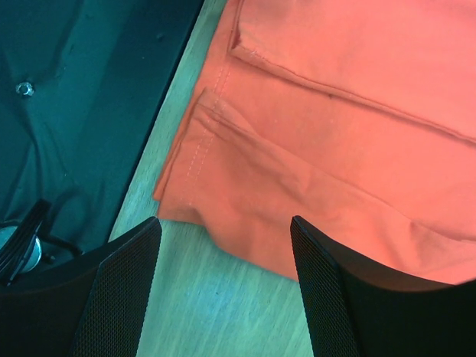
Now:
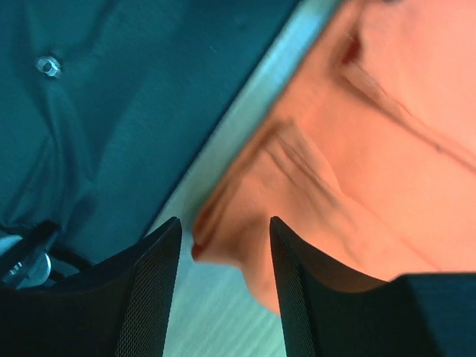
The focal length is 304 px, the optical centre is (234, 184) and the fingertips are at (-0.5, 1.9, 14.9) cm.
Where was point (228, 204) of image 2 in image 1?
[174, 164]
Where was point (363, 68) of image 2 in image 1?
[245, 47]
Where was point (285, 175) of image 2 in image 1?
[212, 133]
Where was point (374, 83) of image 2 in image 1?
[259, 57]
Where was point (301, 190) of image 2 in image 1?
[228, 142]
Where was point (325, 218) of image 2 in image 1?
[254, 160]
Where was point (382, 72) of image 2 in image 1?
[262, 48]
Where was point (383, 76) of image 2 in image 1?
[263, 51]
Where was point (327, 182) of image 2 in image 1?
[243, 128]
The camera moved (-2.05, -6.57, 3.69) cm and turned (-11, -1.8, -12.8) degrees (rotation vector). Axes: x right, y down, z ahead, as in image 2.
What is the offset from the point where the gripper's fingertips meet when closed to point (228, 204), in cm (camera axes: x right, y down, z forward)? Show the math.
Match in image 1: (174, 164)
Lens distortion: small
Corrected for the turn = (174, 164) rotated by (11, 1.8, 12.8) degrees = (195, 92)
Shift in y = 92 − 204 = -112 px
Pixels from centre = 92 − 184 = -92 px
Depth = (focal length × move down − pixels from centre × move ahead) / shift = (304 × (-6.57) − (-92) × 3.69) / (-112) = (-1997.28 − (-339.48)) / (-112) = -1657.8 / (-112) = 14.8 cm
Right of the camera = (x − centre x) × depth / focal length = (228 − 234) × 14.8 / 304 = -0.3 cm
Down from the camera = (y − centre y) × depth / focal length = (204 − 184) × 14.8 / 304 = 1.0 cm
From the fingertips = (right, down, depth) − fingertips = (-0.3, 1.0, 14.8) − (-0.5, 1.9, 14.9) = (0.2, -0.9, -0.1) cm
Is that point where the fingertips would close? maybe
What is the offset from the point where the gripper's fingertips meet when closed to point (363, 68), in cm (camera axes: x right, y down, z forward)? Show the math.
Match in image 1: (245, 47)
Lens distortion: small
Corrected for the turn = (245, 47) rotated by (11, 1.8, 12.8) degrees = (297, -23)
Shift in y = -23 − 68 = -91 px
Pixels from centre = -23 − 184 = -207 px
Depth = (focal length × move down − pixels from centre × move ahead) / shift = (304 × (-6.57) − (-207) × 3.69) / (-91) = (-1997.28 − (-763.83)) / (-91) = -1233.45 / (-91) = 13.6 cm
Right of the camera = (x − centre x) × depth / focal length = (363 − 234) × 13.6 / 304 = 5.8 cm
Down from the camera = (y − centre y) × depth / focal length = (68 − 184) × 13.6 / 304 = -5.2 cm
From the fingertips = (right, down, depth) − fingertips = (5.8, -5.2, 13.6) − (-0.5, 1.9, 14.9) = (6.3, -7.1, -1.3) cm
Is that point where the fingertips would close? no
